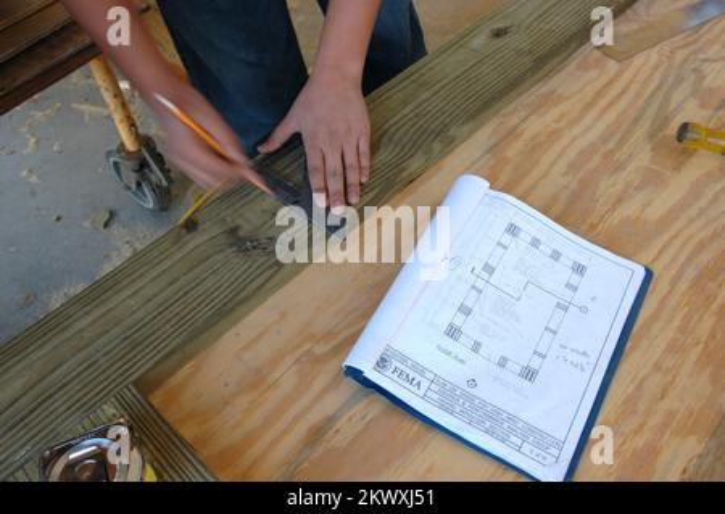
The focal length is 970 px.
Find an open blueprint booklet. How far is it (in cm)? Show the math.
Pixel: (503, 334)
Edge pixels: (458, 437), (551, 221)
Size in the image = √((551 − 458)² + (437 − 221)²) = 235 px
Real size ≈ 24.9 cm
Depth = focal length × real size ÷ size in the image = 970 × 24.9 ÷ 235 = 102.8 cm
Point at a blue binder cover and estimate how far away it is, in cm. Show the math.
Pixel: (593, 406)
Edge pixels: (416, 416), (619, 361)
Size in the image = √((619 − 416)² + (416 − 361)²) = 210 px
Real size ≈ 21.6 cm
Depth = focal length × real size ÷ size in the image = 970 × 21.6 ÷ 210 = 99.8 cm
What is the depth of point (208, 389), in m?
1.002
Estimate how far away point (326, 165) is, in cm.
114.1
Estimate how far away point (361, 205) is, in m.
1.130
